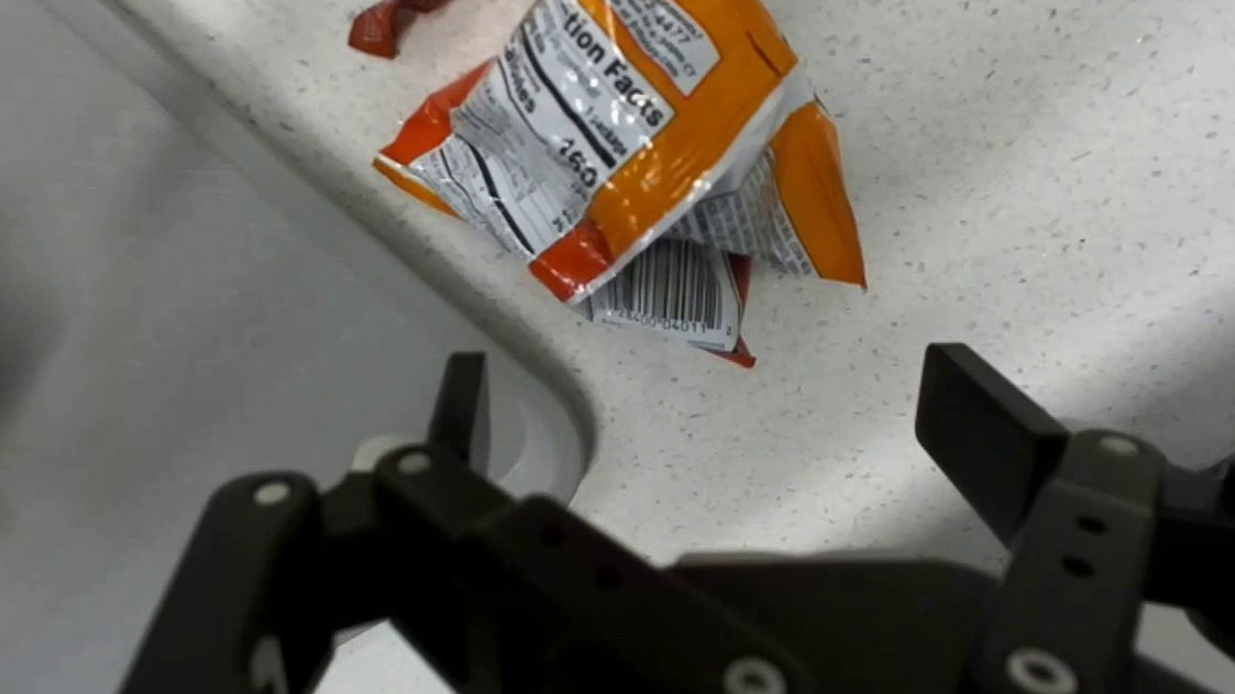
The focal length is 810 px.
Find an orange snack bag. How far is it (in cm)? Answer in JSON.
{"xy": [637, 101], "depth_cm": 15.5}
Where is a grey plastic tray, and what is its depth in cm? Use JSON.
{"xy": [138, 332], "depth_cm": 26.6}
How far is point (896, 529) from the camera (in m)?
0.326
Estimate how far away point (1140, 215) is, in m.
0.243
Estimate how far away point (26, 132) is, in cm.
22.6
